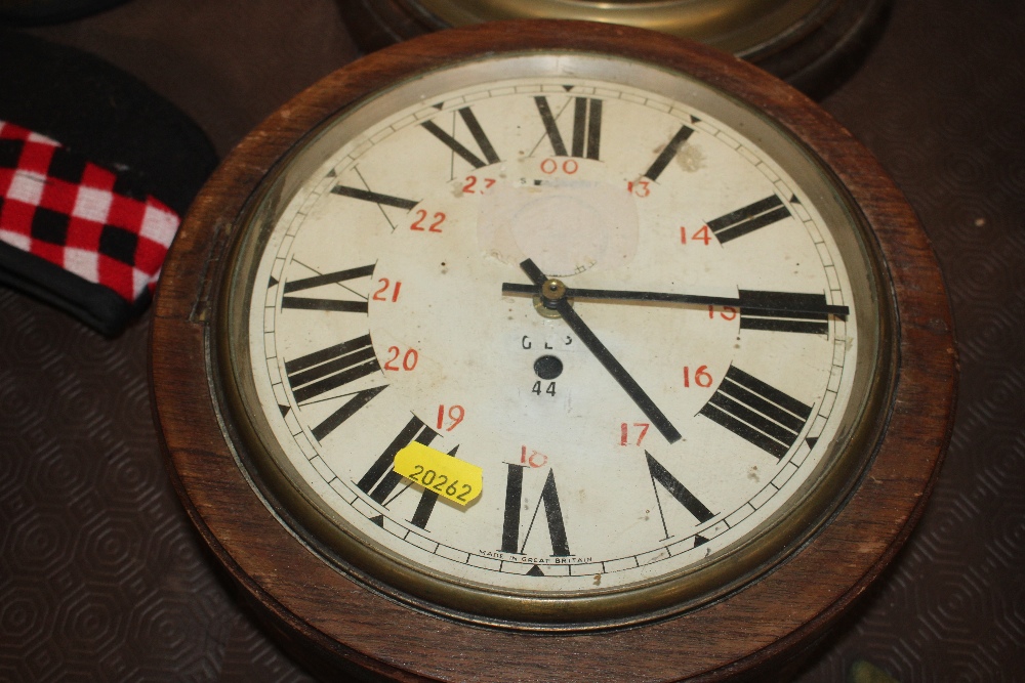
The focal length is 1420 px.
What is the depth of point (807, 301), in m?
0.476
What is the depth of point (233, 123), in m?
0.607
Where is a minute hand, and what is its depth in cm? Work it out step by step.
Position in the image: (711, 301)
Edges: (502, 289), (847, 307)
Size in pixels = sqrt((847 - 502)**2 + (307 - 289)**2) = 345 px
Actual size ~ 11.6 cm
Distance from the camera = focal length * actual size / size in pixels = 1420 * 11.6 / 345 = 47.7 cm
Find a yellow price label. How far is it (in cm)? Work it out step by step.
Position in the image: (440, 472)
Edges: (395, 455), (480, 489)
Size in pixels = sqrt((480 - 395)**2 + (489 - 455)**2) = 92 px
Actual size ~ 2.9 cm
Distance from the camera = focal length * actual size / size in pixels = 1420 * 2.9 / 92 = 44.8 cm
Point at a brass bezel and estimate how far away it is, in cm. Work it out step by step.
Position in the image: (528, 603)
Edges: (220, 403), (887, 403)
Size in pixels = 887 - 220 = 667 px
Actual size ~ 20.7 cm
Distance from the camera = focal length * actual size / size in pixels = 1420 * 20.7 / 667 = 44.1 cm
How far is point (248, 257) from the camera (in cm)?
47.9
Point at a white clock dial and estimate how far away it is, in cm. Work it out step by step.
Position in the image: (569, 378)
Edges: (251, 322), (871, 327)
Size in pixels = sqrt((871 - 251)**2 + (327 - 322)**2) = 620 px
Actual size ~ 20.8 cm
Distance from the camera = focal length * actual size / size in pixels = 1420 * 20.8 / 620 = 47.6 cm
